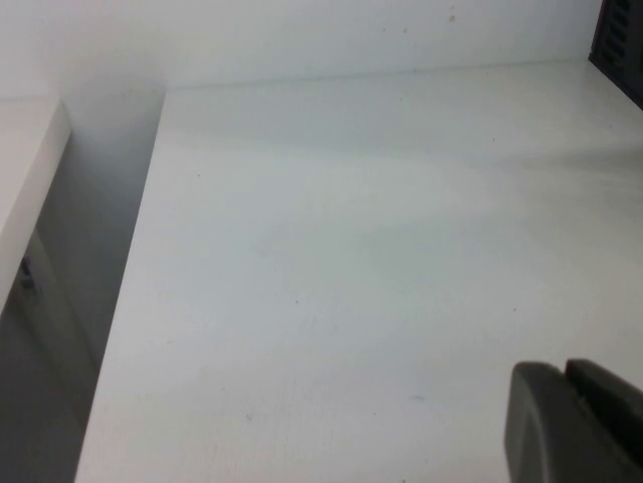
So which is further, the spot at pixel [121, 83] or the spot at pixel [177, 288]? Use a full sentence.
In this photo, of the spot at pixel [121, 83] and the spot at pixel [177, 288], the more distant one is the spot at pixel [121, 83].

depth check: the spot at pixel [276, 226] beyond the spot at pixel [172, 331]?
yes

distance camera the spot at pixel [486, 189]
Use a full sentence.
The range from the camera to the spot at pixel [486, 189] is 49.4 centimetres.

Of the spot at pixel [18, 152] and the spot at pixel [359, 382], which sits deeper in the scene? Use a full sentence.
Looking at the spot at pixel [18, 152] and the spot at pixel [359, 382], the one further back is the spot at pixel [18, 152].

